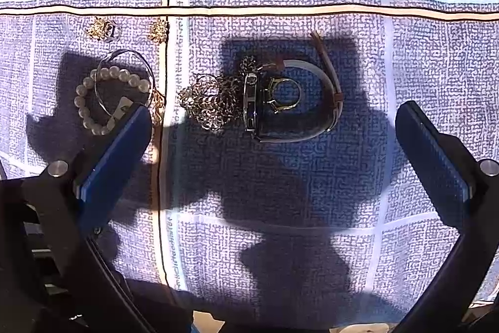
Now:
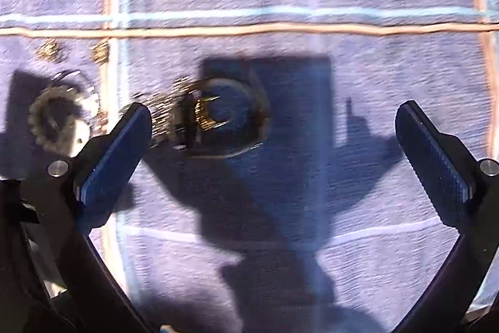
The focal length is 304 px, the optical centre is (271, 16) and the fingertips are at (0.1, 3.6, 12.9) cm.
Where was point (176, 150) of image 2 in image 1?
[243, 134]
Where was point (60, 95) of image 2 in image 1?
[112, 76]
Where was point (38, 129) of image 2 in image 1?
[85, 112]
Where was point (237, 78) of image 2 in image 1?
[308, 59]
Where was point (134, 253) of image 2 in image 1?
[186, 241]
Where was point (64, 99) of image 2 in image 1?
[116, 80]
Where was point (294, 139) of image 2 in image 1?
[363, 122]
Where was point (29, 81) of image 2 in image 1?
[75, 61]
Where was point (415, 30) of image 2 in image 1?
[476, 18]
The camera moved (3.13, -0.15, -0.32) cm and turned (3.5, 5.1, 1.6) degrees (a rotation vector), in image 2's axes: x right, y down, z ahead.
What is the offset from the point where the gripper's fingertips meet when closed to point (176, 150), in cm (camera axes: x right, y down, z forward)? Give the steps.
Same point in image 1: (243, 134)
Lens distortion: too large to triangulate
Estimated depth ≈ 19.5 cm
Right of the camera ≈ -6.8 cm
Down from the camera ≈ 9.6 cm
From the fingertips = (right, down, depth) - fingertips = (-6.8, 9.6, 19.5) - (0.1, 3.6, 12.9) = (-6.9, 6.0, 6.6) cm
Would closing now pinch that exact spot? no
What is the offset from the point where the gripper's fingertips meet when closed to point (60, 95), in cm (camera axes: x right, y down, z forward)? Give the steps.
Same point in image 1: (112, 76)
Lens distortion: too large to triangulate
Estimated depth ≈ 20.2 cm
Right of the camera ≈ -17.5 cm
Down from the camera ≈ 6.6 cm
From the fingertips = (right, down, depth) - fingertips = (-17.5, 6.6, 20.2) - (0.1, 3.6, 12.9) = (-17.6, 3.0, 7.3) cm
Would closing now pinch that exact spot? no
